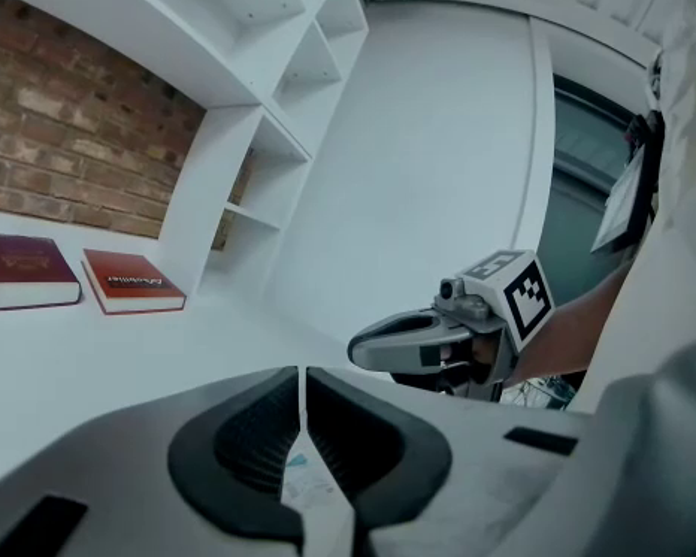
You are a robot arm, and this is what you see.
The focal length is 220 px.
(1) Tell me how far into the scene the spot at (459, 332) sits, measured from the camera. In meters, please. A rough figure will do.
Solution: 0.19m
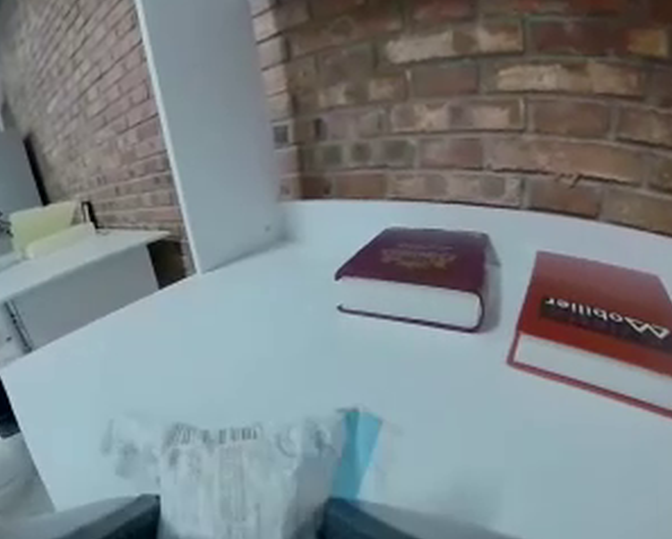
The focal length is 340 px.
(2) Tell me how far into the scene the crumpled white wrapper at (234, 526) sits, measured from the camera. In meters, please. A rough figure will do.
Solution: 0.07m
